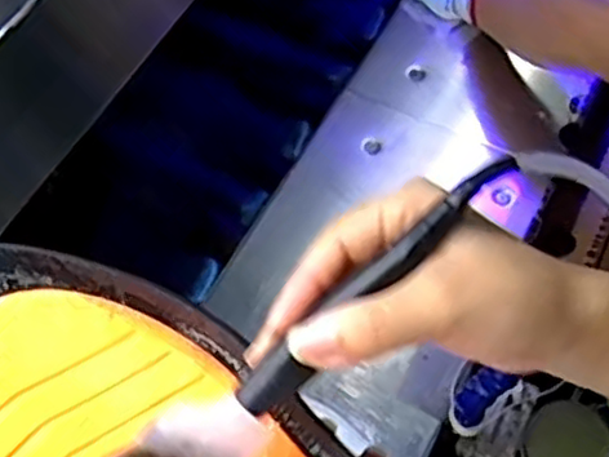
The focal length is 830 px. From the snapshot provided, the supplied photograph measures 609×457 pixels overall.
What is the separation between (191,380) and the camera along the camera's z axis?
34.2cm

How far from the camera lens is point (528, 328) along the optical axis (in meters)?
0.28

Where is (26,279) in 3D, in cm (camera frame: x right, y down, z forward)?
(-11.1, 2.0, 34.2)

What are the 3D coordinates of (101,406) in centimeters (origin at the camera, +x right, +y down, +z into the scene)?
(-7.9, 7.0, 33.3)

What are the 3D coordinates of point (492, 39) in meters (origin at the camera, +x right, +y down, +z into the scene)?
(0.196, -0.196, 0.850)

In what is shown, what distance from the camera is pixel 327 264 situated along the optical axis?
0.971 feet

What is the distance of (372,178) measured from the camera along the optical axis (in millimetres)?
828

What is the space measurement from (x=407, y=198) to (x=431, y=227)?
16 mm

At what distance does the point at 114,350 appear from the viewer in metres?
0.34

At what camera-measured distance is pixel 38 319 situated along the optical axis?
1.115 feet

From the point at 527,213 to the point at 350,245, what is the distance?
53.6 cm

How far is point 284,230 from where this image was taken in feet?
2.71

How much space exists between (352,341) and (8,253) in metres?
0.15

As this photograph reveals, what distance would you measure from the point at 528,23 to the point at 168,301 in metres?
0.57

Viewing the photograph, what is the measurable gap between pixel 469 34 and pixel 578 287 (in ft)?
2.11

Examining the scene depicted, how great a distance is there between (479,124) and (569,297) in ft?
1.98

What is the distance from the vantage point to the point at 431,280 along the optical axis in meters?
0.28

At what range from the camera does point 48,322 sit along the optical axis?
1.117 feet
